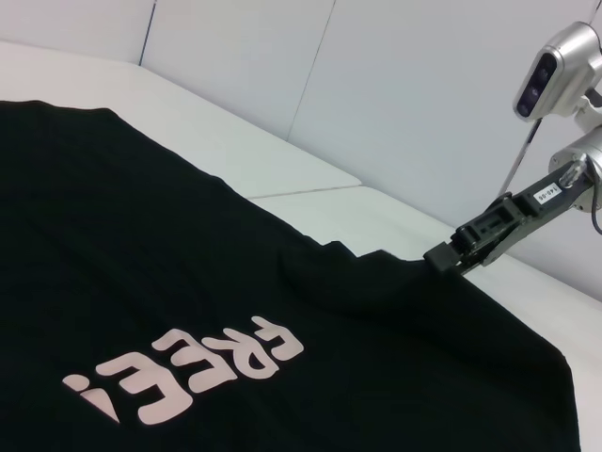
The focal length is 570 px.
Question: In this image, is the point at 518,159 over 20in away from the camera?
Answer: Yes.

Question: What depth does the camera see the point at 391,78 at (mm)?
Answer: 852mm.

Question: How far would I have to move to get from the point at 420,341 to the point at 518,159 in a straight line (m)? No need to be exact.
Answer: 0.42m.

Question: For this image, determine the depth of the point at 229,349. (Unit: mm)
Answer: 361mm.

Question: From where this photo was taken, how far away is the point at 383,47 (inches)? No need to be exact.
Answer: 33in.

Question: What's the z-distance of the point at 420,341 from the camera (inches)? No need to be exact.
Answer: 18in.

